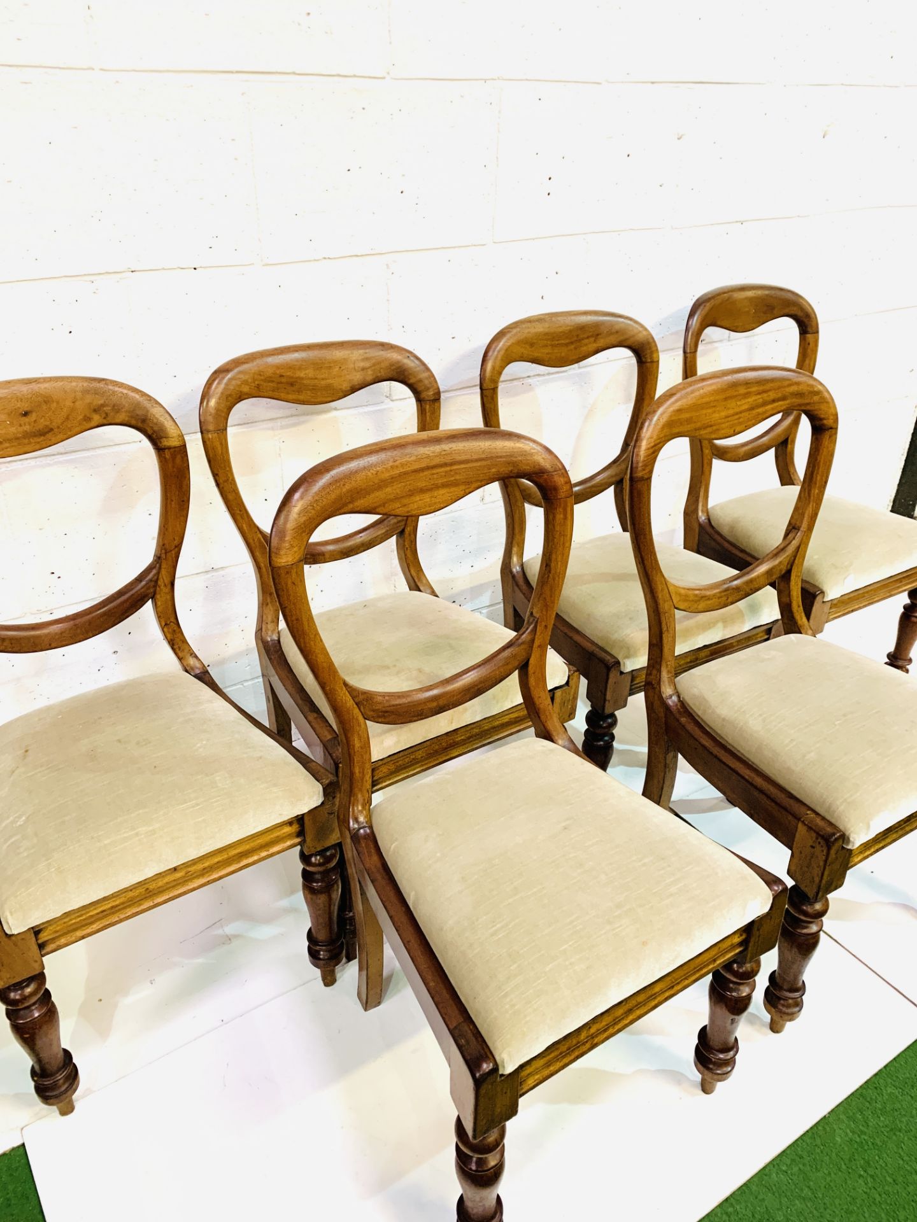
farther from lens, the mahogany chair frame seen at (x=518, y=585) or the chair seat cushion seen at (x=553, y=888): the mahogany chair frame
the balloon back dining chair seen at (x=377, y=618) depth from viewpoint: 1.76 m
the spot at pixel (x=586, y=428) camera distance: 2.20 m
